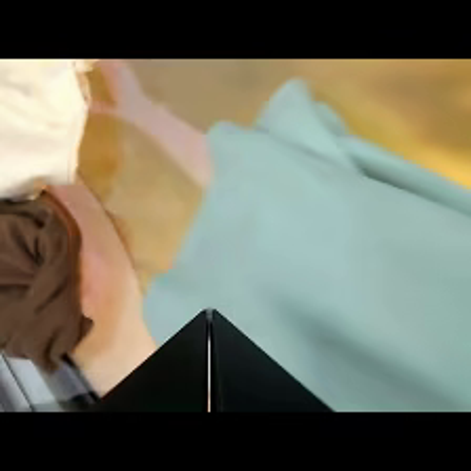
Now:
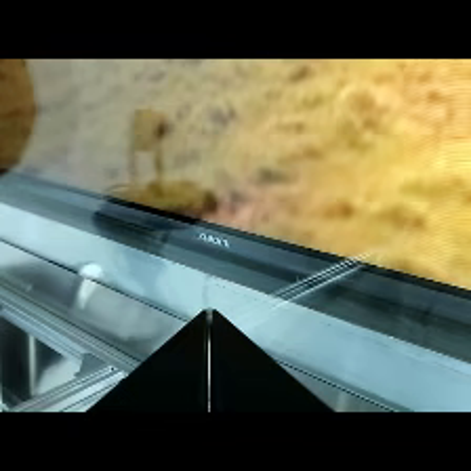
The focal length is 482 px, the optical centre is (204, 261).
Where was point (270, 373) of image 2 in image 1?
on the gripper
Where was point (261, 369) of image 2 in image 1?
on the gripper
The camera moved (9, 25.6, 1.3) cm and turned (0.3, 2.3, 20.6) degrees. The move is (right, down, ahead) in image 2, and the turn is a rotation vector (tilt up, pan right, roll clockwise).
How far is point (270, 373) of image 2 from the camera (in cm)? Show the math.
In image 1: it moves with the camera, so can't triangulate
Depth ≈ 16.0 cm
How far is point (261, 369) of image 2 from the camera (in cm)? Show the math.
In image 1: it moves with the camera, so can't triangulate
Depth ≈ 16.5 cm
